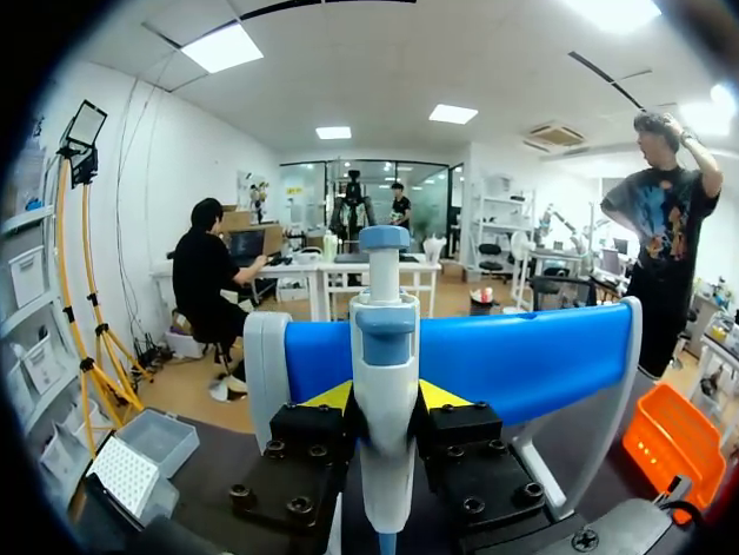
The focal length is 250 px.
Operator: Using depth, how far is pixel (420,121) from the blue pipette stand at pixel (525,361) in meters? Leave out the unit.
Robot: 4.26
Operator: Find the distance between the blue pipette stand at pixel (525,361) and the camera. Measure in meters. Leave out the unit.
Robot: 0.11
Operator: How far is pixel (510,228) from me, looking through this camera in meters? Leave out the unit.
Robot: 4.04
Operator: Please verify whether the lens is less than 8 meters from pixel (420,121).
Robot: yes
